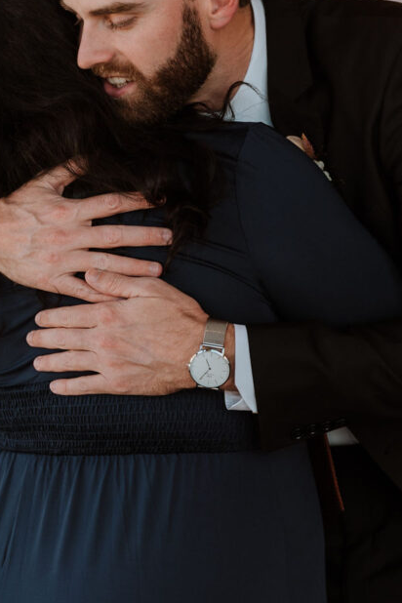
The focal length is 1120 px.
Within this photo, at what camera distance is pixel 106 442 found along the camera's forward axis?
134cm

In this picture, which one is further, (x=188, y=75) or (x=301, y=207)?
(x=188, y=75)

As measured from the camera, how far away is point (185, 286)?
1379mm

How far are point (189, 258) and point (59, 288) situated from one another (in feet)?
0.56

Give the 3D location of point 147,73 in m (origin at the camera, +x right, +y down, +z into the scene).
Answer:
(-0.07, -0.30, 1.46)

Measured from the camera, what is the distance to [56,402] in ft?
4.46

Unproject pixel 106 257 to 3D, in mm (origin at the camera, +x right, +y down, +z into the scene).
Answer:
(-115, -54, 1358)

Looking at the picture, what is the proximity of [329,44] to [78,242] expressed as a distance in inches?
22.3

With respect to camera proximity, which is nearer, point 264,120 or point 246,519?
point 246,519

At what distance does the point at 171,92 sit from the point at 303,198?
298 mm

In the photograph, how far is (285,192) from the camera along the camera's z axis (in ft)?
4.32

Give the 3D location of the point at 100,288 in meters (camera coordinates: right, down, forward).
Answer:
(-0.12, -0.02, 1.37)

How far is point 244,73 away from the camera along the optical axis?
1.72 m

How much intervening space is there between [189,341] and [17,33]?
452 mm

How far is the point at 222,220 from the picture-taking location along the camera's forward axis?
131 centimetres

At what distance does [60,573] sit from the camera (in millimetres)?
1303

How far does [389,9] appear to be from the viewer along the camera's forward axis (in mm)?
1682

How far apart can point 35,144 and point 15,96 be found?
66 mm

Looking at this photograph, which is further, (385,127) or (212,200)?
(385,127)

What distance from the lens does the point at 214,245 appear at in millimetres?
1329

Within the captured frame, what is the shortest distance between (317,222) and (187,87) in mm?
346
